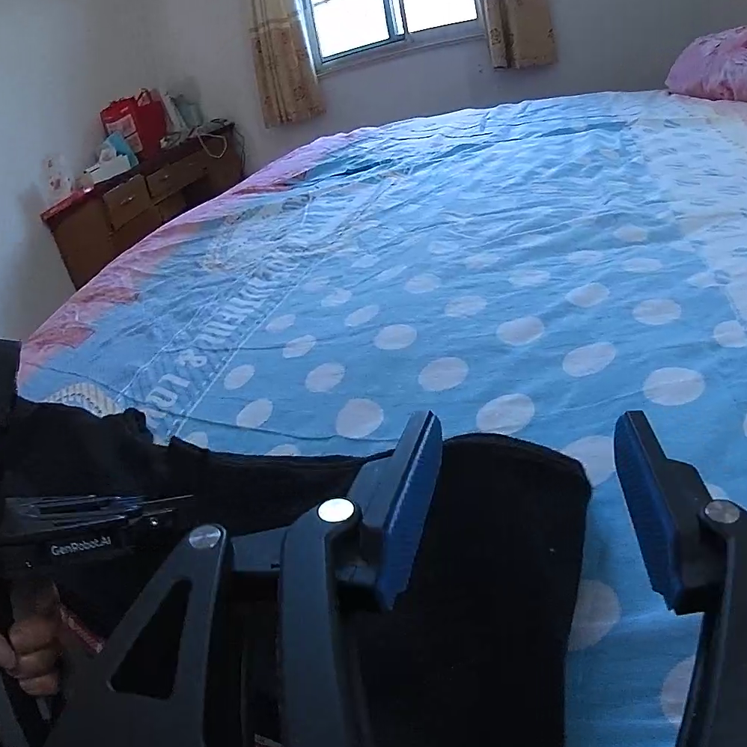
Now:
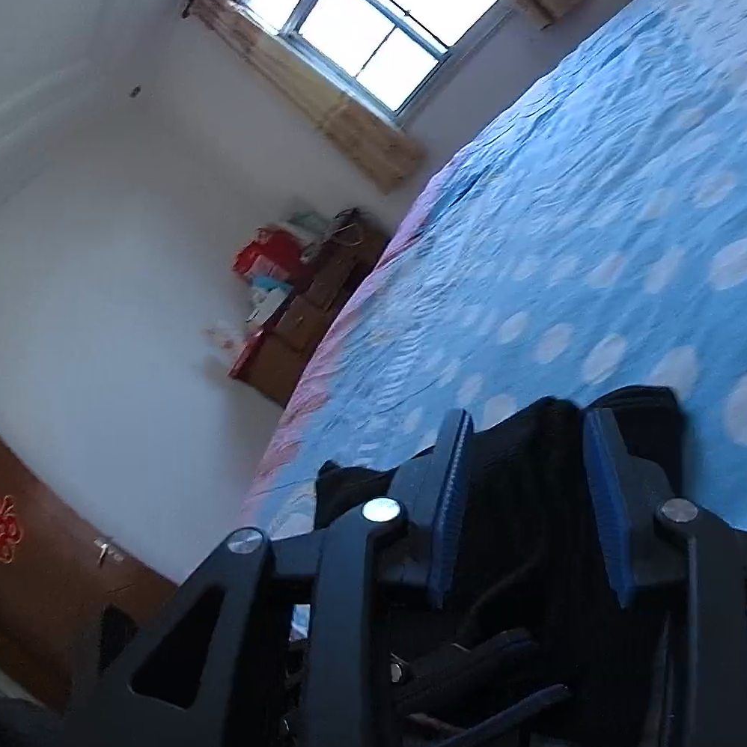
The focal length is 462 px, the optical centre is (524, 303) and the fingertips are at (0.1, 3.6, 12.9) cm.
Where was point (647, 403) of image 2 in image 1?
[568, 467]
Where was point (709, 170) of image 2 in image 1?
[651, 291]
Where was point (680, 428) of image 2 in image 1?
[586, 504]
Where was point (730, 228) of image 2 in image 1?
[671, 354]
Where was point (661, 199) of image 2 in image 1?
[593, 292]
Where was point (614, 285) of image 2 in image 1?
[528, 349]
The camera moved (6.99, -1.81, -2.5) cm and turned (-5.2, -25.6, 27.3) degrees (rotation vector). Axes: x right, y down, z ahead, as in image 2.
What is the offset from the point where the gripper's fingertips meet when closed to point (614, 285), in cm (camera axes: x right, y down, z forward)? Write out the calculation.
Match in image 1: (528, 349)
Lens distortion: small
Without the rotation = (528, 349) rotated by (5.2, 25.6, -27.3) degrees = (755, 250)
Parallax in x = 755 - 614 = 141 px
Pixels from centre = 755 - 524 = 231 px
Depth = (focal length * move right - pixels from centre * move ahead) / parallax = (462 * 6.99 - 231 * (-2.5)) / 141 = (3229.38 - (-577.5)) / 141 = 3806.88 / 141 = 27.0 cm
Right of the camera = (x - centre x) * depth / focal length = (614 - 524) * 27.0 / 462 = 5.3 cm
Down from the camera = (y - centre y) * depth / focal length = (285 - 303) * 27.0 / 462 = -1.1 cm
Offset = (right, down, depth) - fingertips = (5.3, -1.1, 27.0) - (0.1, 3.6, 12.9) = (5.2, -4.7, 14.1) cm
Is that point where the fingertips would close? no
